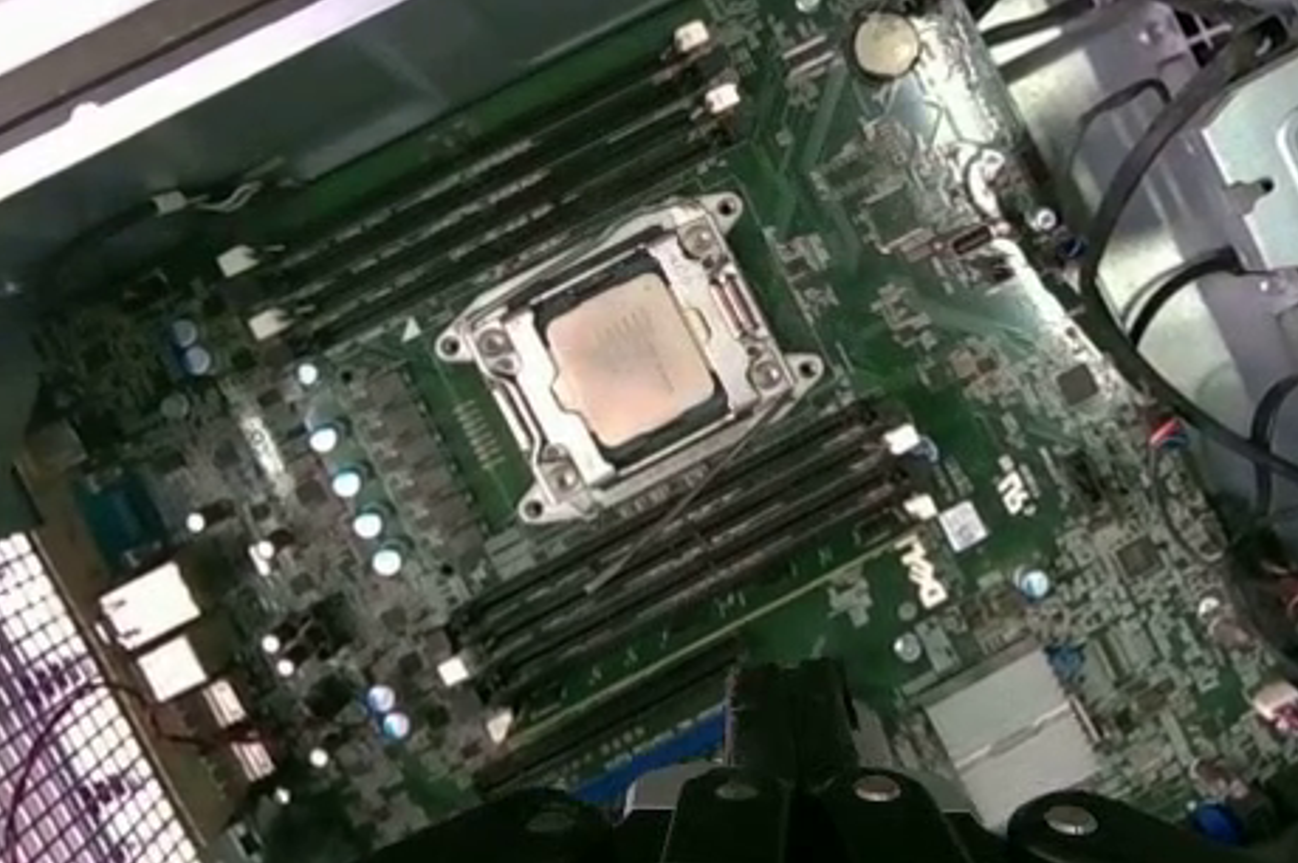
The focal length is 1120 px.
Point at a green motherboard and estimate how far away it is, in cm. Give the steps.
Location: (661, 370)
Edge pixels: (252, 714), (1085, 338)
Size in the image = √((1085 - 252)² + (714 - 338)²) = 914 px
Actual size ≈ 28.3 cm
Distance from the camera = focal length × actual size / size in the image = 1120 × 28.3 / 914 = 34.7 cm
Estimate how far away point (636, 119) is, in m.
0.34
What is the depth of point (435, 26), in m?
0.26
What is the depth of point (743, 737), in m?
0.13
